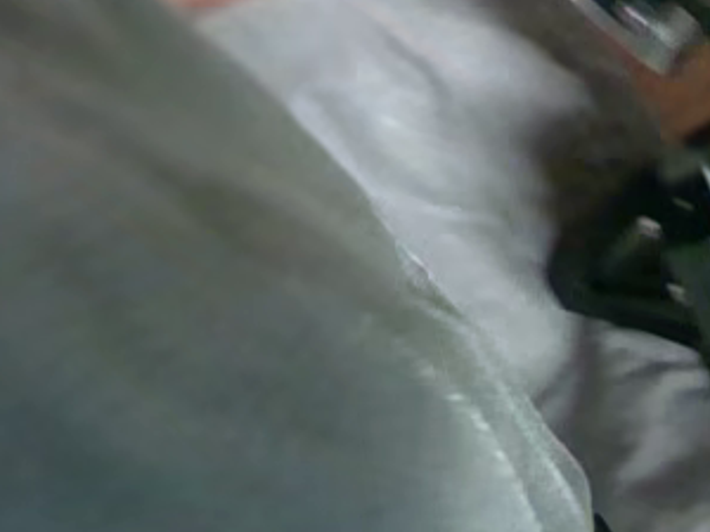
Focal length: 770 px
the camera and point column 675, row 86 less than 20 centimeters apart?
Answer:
Nope.
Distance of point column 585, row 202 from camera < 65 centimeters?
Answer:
Yep.
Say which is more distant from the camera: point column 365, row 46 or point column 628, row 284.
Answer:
Point column 365, row 46.
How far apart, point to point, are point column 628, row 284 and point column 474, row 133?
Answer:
Roughly 9 centimeters.
